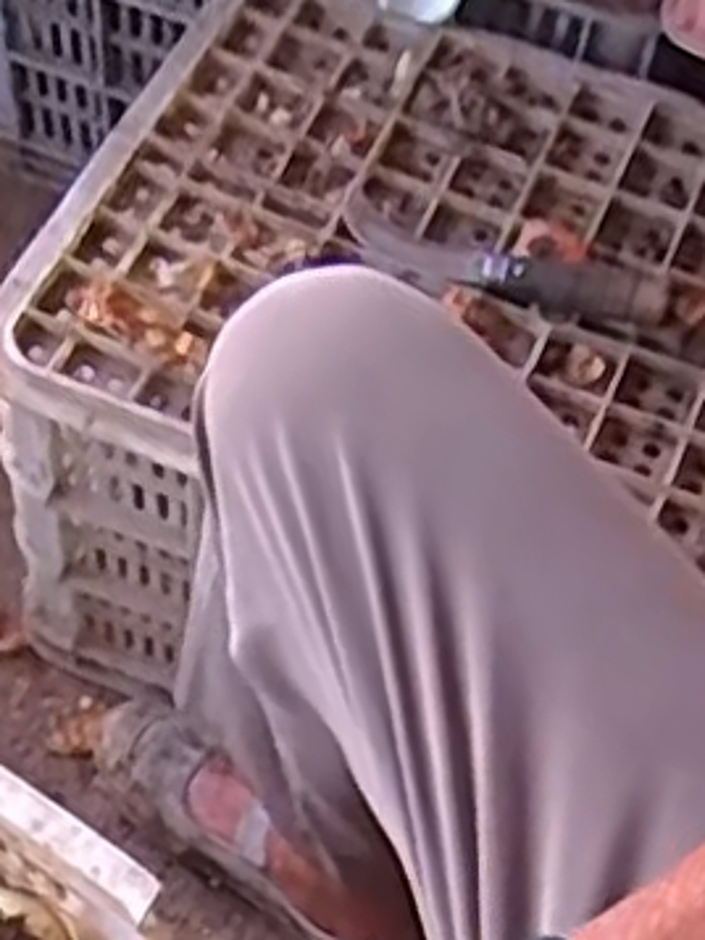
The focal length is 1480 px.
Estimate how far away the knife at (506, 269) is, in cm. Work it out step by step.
Opposite edges: (343, 220), (665, 312)
Physical size parallel to the image plane ≈ 17.2 cm
Size in the image = √((665 - 343)² + (312 - 220)²) = 335 px
Distance = focal length · physical size / size in the image = 1480 · 17.2 / 335 = 76.0 cm
